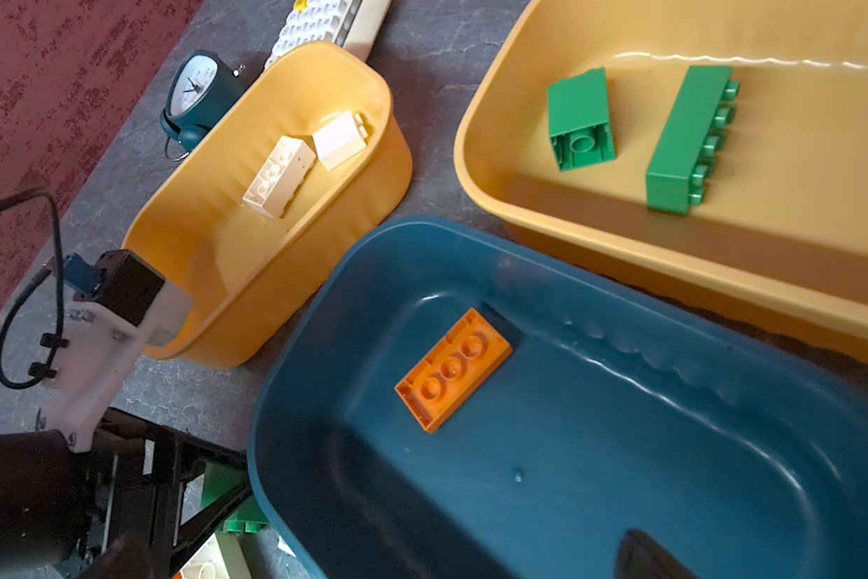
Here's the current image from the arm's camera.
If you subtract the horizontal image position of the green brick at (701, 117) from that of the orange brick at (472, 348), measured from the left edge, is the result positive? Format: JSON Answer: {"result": "no"}
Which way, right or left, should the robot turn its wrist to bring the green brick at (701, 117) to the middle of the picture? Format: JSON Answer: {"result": "right"}
